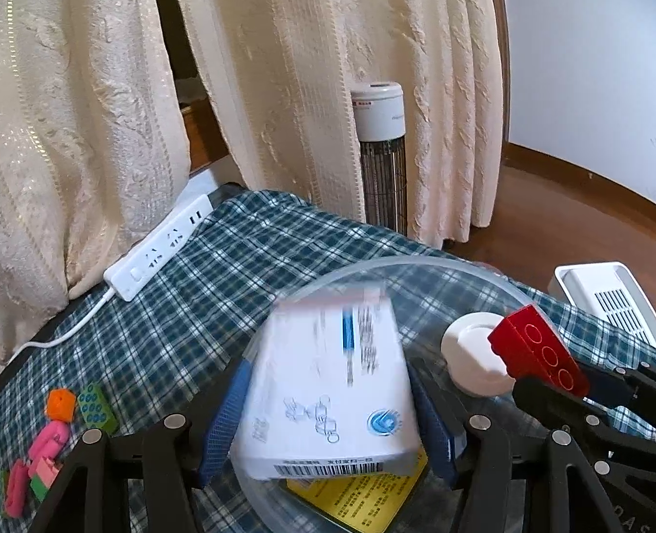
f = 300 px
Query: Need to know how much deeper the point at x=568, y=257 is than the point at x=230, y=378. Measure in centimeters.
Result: 111.8
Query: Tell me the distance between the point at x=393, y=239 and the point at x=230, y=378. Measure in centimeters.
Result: 24.5
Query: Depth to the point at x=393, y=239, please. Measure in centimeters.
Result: 30.8
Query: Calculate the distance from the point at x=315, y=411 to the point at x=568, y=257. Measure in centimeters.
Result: 170.0
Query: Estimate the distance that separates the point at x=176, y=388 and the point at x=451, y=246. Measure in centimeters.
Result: 133.9
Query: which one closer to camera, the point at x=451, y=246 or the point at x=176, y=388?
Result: point at x=176, y=388
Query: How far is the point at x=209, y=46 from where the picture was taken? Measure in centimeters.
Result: 34.3
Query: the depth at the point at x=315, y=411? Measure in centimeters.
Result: 9.3
